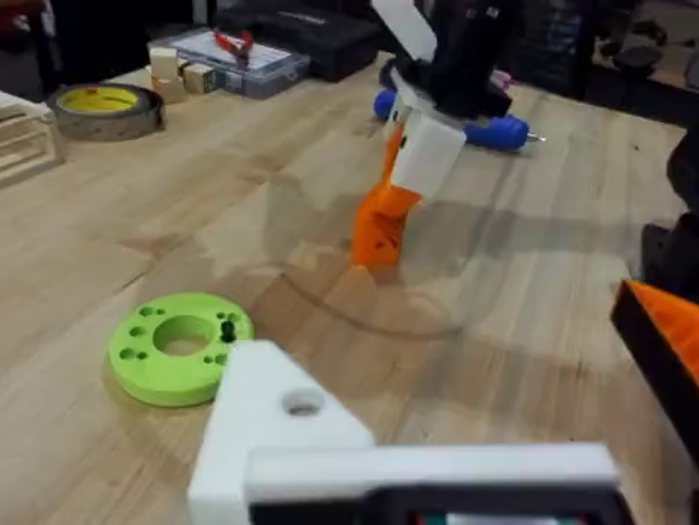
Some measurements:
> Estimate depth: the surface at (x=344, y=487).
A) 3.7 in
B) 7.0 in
A
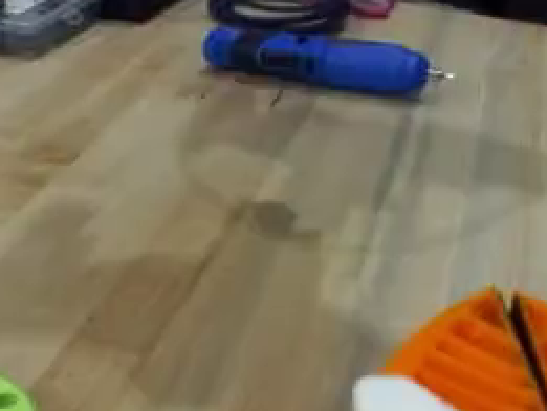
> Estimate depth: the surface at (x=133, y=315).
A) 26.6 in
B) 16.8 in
B
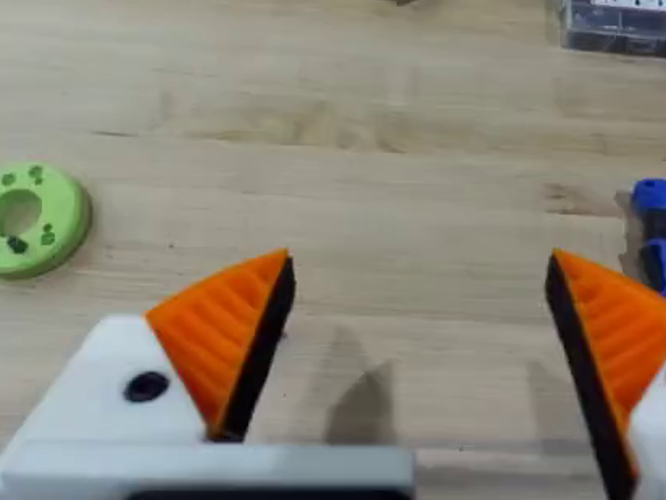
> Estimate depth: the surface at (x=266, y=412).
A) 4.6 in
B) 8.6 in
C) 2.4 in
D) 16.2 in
D
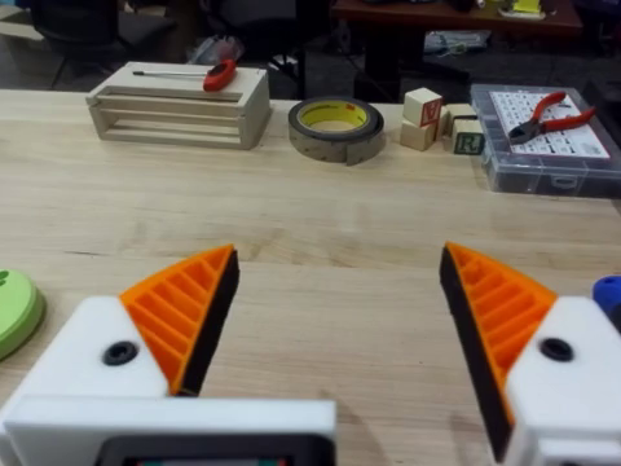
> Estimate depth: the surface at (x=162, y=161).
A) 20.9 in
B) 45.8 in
A
